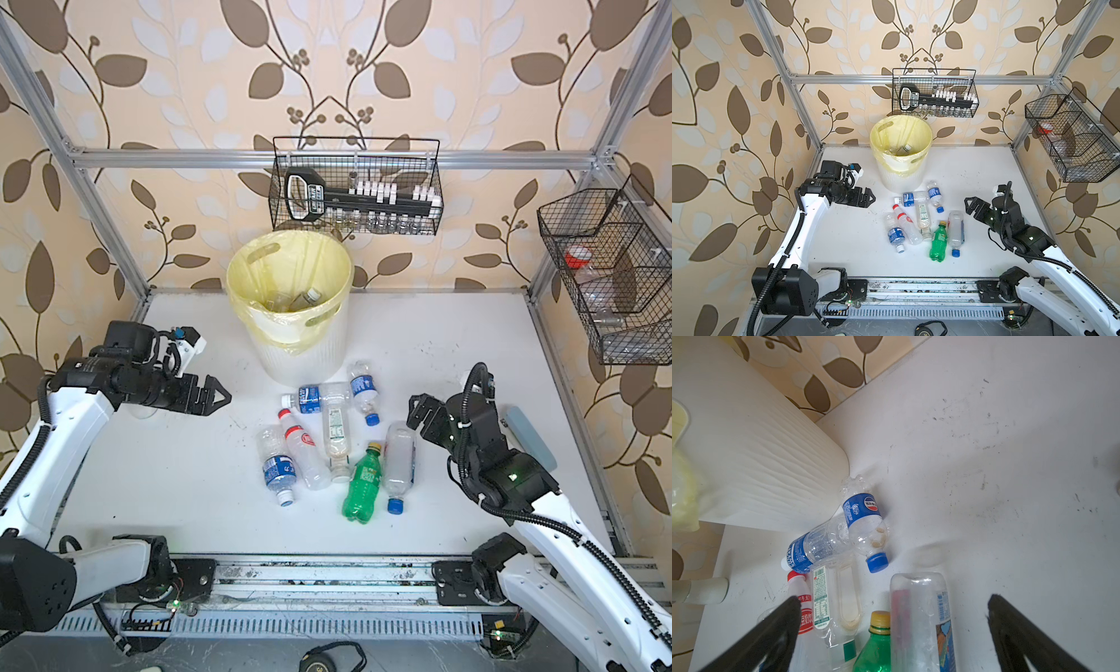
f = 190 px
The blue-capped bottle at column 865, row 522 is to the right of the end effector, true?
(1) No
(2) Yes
1
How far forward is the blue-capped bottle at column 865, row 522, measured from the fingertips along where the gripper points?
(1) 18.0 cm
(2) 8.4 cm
1
